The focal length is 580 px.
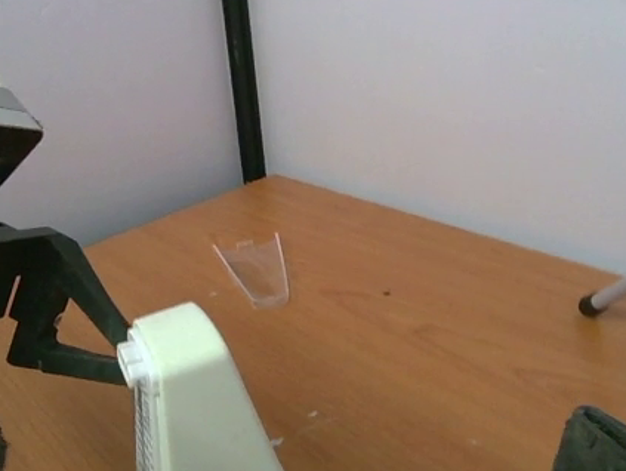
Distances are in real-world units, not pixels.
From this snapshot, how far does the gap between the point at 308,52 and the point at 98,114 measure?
301 millimetres

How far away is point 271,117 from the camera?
0.907 metres

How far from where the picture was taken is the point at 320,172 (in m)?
0.867

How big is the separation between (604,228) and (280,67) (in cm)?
48.7

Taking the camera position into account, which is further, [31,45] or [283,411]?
[31,45]

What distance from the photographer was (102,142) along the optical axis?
30.90 inches

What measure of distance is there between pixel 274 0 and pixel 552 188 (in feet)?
1.504

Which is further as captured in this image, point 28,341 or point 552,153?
point 552,153

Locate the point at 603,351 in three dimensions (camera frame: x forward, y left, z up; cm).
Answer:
(48.7, -23.5, -9.4)

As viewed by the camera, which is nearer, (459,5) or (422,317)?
(422,317)

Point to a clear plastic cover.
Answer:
(255, 268)

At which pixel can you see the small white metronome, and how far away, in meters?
[200,465], 0.194 meters

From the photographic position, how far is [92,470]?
39.7 centimetres

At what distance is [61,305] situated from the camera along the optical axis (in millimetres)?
271

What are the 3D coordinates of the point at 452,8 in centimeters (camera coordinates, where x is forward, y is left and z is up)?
(62.2, -14.8, 24.2)

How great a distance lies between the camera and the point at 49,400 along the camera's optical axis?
46.4cm

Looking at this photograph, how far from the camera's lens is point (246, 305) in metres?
0.579

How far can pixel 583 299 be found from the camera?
0.528 m

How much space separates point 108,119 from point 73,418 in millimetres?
465
